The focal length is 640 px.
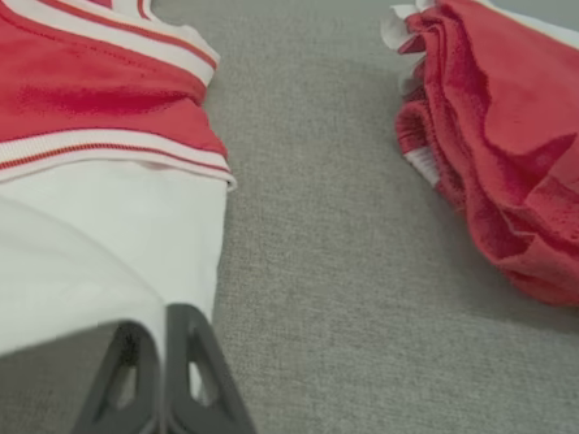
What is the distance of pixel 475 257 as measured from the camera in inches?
9.78

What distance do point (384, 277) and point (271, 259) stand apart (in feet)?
0.127

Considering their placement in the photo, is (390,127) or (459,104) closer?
(459,104)

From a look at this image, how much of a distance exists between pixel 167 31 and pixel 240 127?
4.9 centimetres

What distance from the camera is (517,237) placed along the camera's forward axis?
0.704 feet

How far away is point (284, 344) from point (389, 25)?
0.172m

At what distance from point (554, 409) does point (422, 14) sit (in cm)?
16.5

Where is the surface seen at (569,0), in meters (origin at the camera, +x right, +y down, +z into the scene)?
(0.280, -0.221, 0.757)

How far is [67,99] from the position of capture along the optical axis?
211 mm

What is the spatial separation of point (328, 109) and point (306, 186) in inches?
2.35

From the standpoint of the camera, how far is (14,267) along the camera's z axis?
0.122 m

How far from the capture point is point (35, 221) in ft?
0.474

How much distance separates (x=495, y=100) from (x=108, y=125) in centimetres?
13.1

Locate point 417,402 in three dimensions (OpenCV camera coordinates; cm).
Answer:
(3.6, 5.3, 19.2)

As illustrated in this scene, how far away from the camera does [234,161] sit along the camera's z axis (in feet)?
0.802

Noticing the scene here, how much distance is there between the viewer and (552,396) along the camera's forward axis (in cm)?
21.2

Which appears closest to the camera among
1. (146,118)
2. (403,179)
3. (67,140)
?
(67,140)

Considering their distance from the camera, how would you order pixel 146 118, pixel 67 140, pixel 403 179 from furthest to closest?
pixel 403 179 → pixel 146 118 → pixel 67 140

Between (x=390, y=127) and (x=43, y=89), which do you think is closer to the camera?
(x=43, y=89)

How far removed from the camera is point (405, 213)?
0.254m

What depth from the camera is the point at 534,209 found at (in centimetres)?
20.3

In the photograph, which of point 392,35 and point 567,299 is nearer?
point 567,299

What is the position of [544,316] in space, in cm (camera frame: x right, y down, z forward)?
(8.3, 3.4, 23.7)
